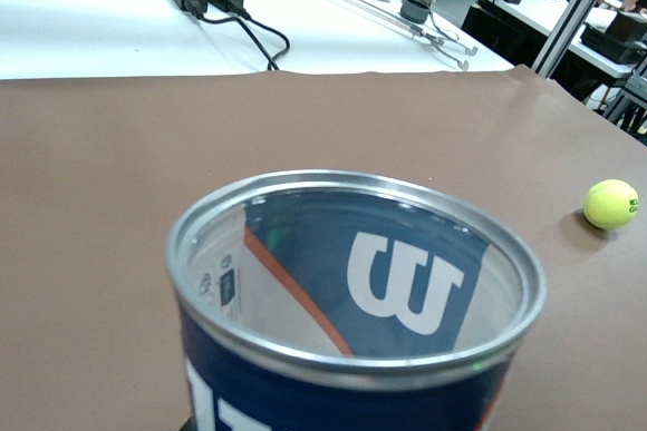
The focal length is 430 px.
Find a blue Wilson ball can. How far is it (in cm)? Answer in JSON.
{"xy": [358, 307], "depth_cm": 15.2}
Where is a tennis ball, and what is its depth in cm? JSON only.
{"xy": [610, 206], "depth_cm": 57.4}
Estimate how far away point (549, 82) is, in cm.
102.0
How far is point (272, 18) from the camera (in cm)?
79.9
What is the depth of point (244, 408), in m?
0.077
